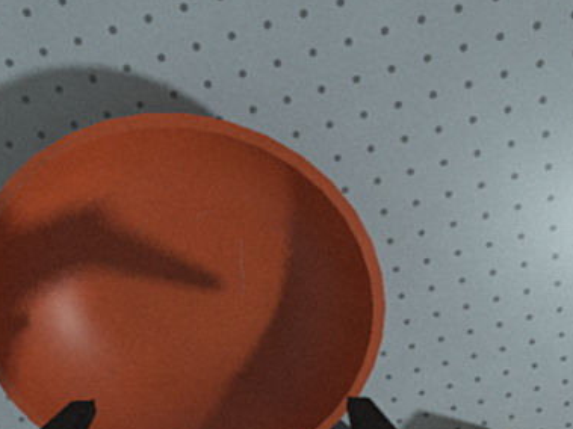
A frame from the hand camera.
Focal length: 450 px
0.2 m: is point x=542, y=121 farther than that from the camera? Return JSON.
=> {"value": false}
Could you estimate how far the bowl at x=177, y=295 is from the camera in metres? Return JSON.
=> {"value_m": 0.134}
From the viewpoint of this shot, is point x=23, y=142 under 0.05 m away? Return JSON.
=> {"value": false}
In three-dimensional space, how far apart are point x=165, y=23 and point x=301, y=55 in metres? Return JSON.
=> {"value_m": 0.036}
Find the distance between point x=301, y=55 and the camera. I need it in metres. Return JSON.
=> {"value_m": 0.121}
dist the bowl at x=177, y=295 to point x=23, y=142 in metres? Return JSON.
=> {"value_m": 0.060}
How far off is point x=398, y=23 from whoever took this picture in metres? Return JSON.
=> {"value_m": 0.120}
